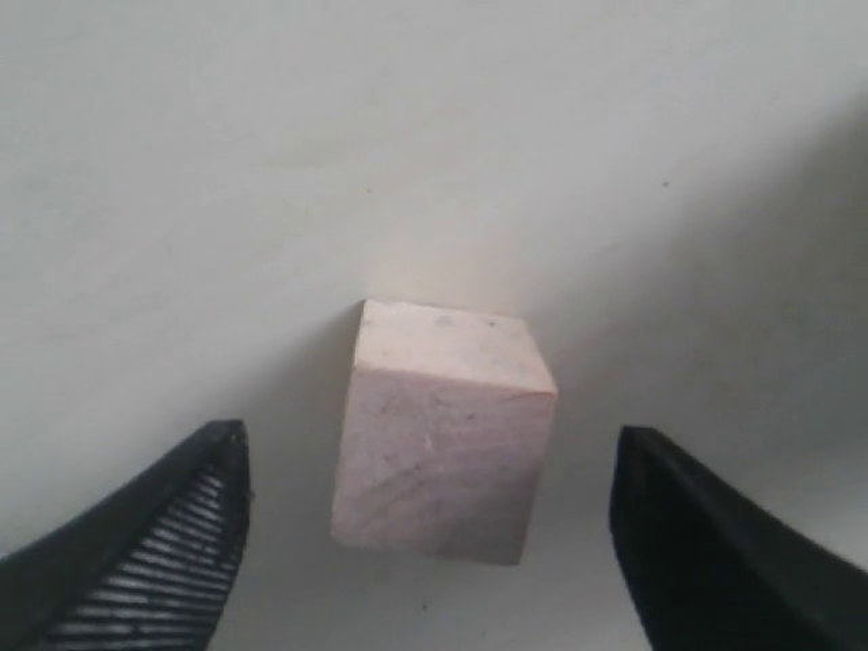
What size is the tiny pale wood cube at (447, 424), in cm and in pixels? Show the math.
True span ≈ 5.1 cm
Endpoints: (429, 554), (464, 312)
Span in the image = √((464 − 429)² + (554 − 312)²) = 245 px
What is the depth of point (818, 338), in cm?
16.0
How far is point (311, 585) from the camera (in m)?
0.175
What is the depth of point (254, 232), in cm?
14.8
